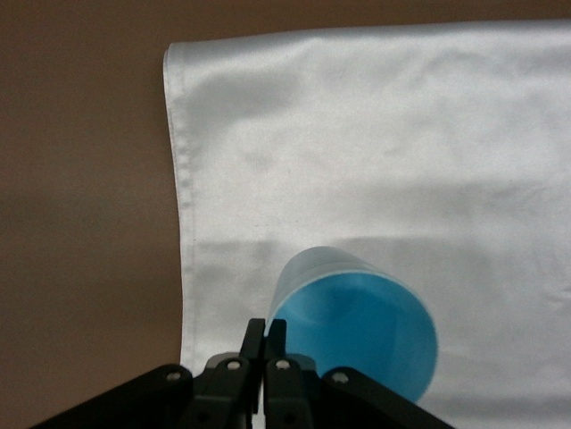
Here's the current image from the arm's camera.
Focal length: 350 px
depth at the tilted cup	22 cm
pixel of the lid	not found
